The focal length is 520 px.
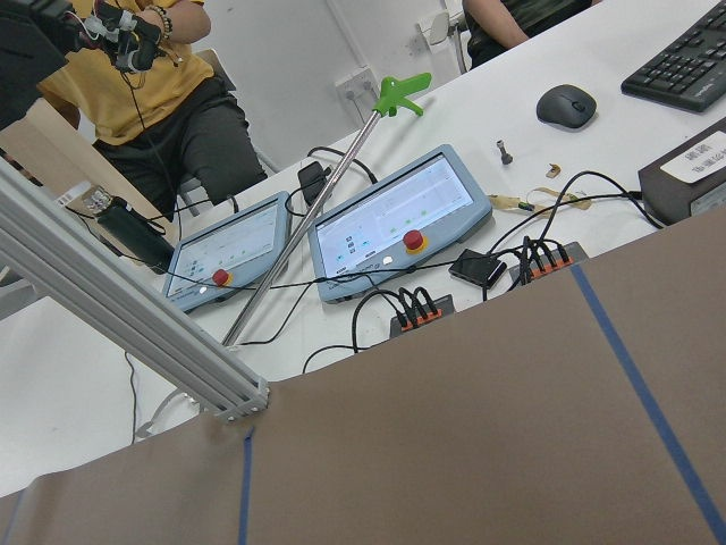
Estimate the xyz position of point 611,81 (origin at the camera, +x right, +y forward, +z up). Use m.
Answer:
(0.404, 0.855, 0.309)

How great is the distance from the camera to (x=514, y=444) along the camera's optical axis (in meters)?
0.449

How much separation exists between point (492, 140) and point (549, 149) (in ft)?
0.375

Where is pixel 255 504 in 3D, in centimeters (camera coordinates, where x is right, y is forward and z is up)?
(-11.1, 53.5, -23.9)

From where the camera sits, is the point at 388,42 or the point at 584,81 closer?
the point at 584,81

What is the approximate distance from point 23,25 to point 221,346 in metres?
0.722

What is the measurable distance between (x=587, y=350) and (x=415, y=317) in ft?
0.684

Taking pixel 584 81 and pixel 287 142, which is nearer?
pixel 584 81

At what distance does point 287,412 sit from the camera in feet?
1.944

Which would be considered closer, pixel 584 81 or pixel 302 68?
pixel 584 81

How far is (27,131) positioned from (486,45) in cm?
116.9

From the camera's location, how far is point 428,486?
462 mm

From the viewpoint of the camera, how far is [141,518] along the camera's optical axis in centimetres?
59.7

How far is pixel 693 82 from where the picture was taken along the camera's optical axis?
74.4 cm

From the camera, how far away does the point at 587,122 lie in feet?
2.678

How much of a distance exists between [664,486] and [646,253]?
0.221m

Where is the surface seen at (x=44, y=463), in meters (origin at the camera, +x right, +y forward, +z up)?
(-0.572, 0.936, -0.346)

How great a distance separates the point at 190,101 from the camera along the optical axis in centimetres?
146.4

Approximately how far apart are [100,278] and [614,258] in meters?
0.480

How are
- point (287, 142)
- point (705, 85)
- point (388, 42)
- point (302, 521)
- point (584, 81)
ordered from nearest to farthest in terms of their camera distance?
point (302, 521) < point (705, 85) < point (584, 81) < point (388, 42) < point (287, 142)

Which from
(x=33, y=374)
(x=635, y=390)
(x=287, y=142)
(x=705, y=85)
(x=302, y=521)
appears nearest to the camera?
(x=635, y=390)

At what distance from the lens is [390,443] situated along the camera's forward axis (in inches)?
19.93

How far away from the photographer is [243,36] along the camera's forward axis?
7.065 feet
